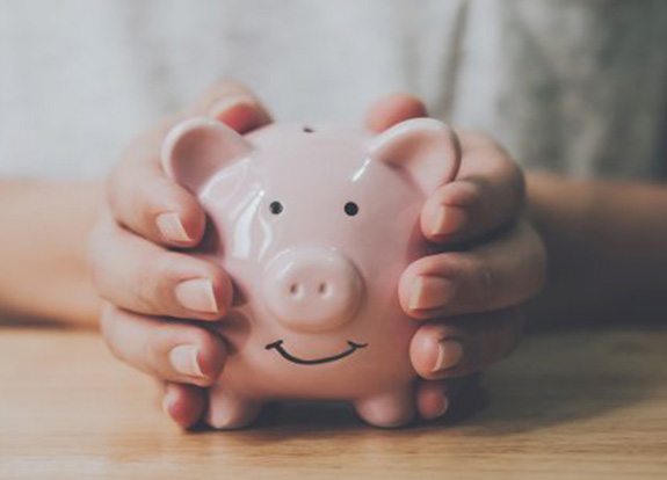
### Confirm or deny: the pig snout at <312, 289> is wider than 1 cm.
Yes

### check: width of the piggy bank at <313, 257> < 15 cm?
Yes

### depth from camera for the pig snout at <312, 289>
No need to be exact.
41 cm

